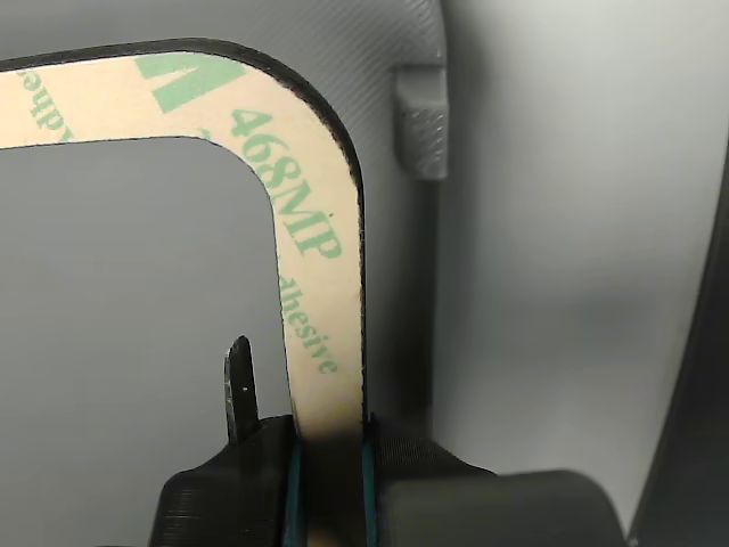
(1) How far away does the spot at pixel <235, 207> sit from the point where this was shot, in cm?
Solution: Depth: 15.8 centimetres.
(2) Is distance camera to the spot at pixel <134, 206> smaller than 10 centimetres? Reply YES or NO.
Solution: NO
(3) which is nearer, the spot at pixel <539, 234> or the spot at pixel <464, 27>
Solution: The spot at pixel <464, 27>, I think.
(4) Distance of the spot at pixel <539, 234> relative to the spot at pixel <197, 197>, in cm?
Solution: They're about 9.1 centimetres apart.
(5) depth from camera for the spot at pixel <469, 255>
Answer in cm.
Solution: Somewhere near 20.5 centimetres.
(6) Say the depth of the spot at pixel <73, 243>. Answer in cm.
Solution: Depth: 16.4 centimetres.
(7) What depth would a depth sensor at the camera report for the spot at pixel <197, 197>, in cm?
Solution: Estimated at 15.7 centimetres.
